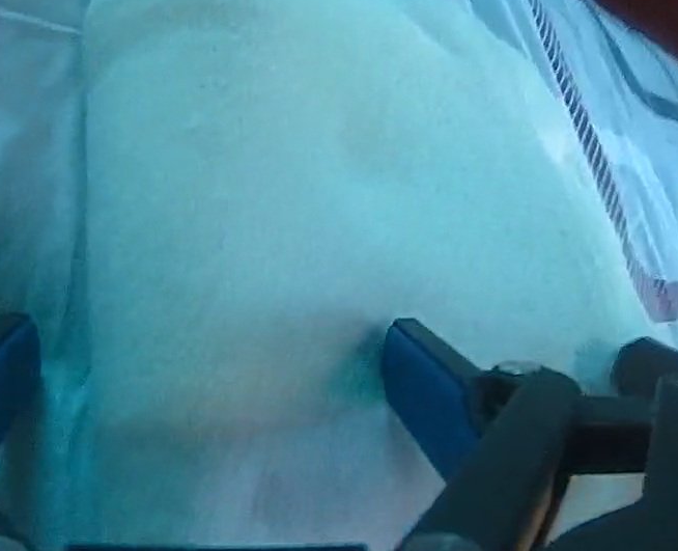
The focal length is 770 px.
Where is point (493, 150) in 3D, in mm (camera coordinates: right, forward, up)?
(44, 212, 33)

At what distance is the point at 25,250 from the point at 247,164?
0.166 ft

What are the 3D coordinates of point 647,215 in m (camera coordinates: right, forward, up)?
(0.179, 0.422, 0.029)

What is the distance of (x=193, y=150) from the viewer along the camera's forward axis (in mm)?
147

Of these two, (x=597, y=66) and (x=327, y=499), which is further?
(x=597, y=66)

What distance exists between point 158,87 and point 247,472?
7.8 cm

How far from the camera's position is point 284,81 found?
0.163m

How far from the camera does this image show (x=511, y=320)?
0.613ft

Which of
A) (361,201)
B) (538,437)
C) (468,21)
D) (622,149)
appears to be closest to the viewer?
(538,437)

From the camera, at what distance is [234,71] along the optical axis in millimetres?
156

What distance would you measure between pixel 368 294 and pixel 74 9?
0.106m

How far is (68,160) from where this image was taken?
6.62 inches

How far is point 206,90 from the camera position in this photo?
152 millimetres

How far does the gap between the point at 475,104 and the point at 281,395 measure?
114 millimetres

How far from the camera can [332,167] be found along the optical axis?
0.546 ft

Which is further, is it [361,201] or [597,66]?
[597,66]

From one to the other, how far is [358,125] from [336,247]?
0.112 feet

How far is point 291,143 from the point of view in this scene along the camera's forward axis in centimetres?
16.0

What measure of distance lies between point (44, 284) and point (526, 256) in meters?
0.120

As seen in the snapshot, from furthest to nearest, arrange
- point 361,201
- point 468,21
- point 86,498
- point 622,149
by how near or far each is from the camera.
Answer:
point 622,149 > point 468,21 > point 361,201 > point 86,498

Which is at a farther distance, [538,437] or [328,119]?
[328,119]

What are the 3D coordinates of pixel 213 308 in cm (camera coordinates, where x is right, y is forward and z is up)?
(-2.2, 13.7, -0.6)

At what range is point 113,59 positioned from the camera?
156 mm
